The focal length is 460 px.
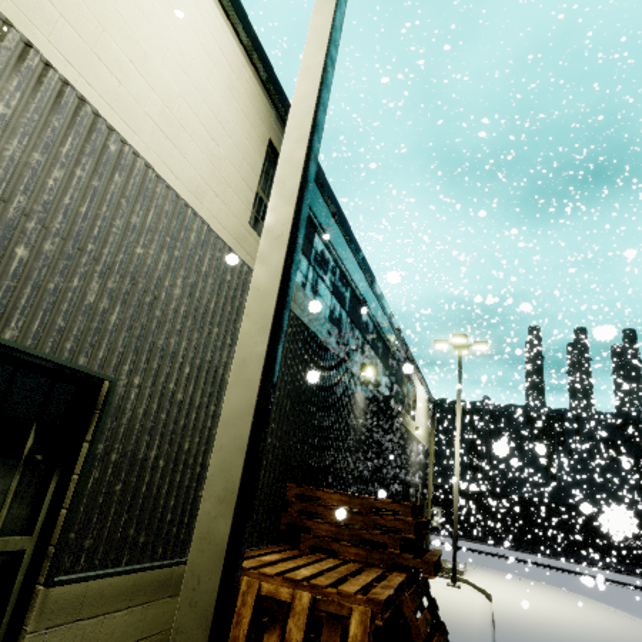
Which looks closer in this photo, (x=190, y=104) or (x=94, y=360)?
(x=94, y=360)

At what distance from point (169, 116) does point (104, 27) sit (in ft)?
3.07

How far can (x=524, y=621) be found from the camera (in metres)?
13.3

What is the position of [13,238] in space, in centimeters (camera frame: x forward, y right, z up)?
(305, -209, 57)

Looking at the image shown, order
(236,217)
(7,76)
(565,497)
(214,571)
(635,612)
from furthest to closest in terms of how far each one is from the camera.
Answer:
(565,497)
(635,612)
(236,217)
(7,76)
(214,571)

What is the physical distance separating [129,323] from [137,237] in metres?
0.79

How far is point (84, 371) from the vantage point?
11.8 feet

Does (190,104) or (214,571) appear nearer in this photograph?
(214,571)

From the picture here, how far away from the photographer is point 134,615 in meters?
4.36

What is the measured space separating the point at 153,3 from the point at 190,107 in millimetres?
975

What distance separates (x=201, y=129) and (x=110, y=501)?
3.84m

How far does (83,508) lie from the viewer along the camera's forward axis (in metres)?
3.74

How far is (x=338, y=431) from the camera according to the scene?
999 centimetres

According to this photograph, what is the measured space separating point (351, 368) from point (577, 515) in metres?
55.7

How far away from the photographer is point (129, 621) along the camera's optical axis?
4.30 metres

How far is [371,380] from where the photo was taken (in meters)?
12.7

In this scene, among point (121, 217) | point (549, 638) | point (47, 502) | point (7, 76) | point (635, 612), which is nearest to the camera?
point (7, 76)

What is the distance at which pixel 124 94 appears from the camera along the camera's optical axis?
3893mm

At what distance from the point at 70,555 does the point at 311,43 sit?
13.8ft

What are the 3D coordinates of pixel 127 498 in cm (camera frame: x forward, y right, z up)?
(420, -173, -157)

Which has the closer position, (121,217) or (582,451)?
(121,217)

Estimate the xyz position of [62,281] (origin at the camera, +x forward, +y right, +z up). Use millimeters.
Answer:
(3427, -1960, 308)

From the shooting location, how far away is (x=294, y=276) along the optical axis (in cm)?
253
